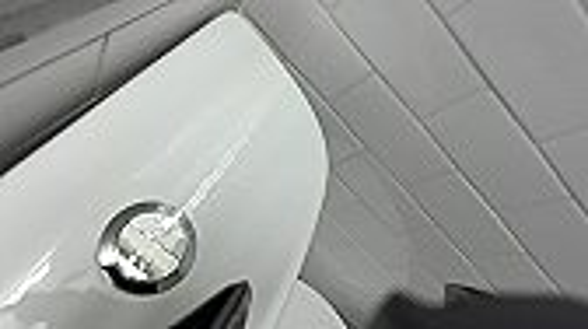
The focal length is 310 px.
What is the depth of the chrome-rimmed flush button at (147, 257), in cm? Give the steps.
Real span ~ 5.9 cm
Endpoints: (147, 204), (147, 292)
Apparent span = 292 - 204 = 88 px
Depth = focal length * real span / apparent span = 310 * 5.9 / 88 = 20.8 cm
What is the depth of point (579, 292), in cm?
38.5
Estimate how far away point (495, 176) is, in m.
0.35
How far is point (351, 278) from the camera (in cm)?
63.9
